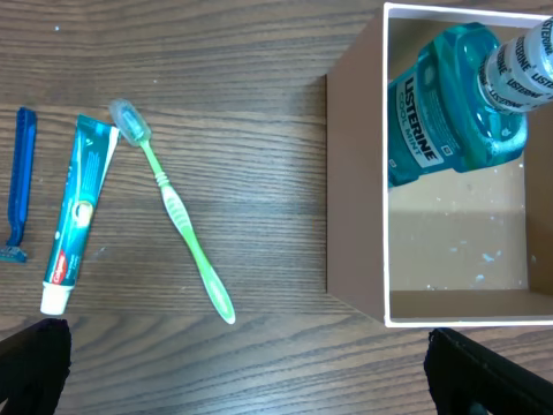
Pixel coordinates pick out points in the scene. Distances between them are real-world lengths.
The distance from the spot at pixel (310, 325) to the spot at pixel (548, 170) is nine inches.
Along the camera's viewing axis, the spot at pixel (197, 311) is eleven inches out.
Comparing the spot at pixel (489, 108) and the spot at pixel (222, 277), the more distant object is the spot at pixel (222, 277).
The camera's distance to the spot at pixel (310, 325) comes out to twelve inches.
The spot at pixel (326, 251) lies at roughly twelve inches from the camera.
From where the picture was taken, the spot at pixel (119, 360) is about eleven inches away.
The 3D distance between the spot at pixel (119, 360) and the spot at pixel (489, 108) comes to eleven inches.
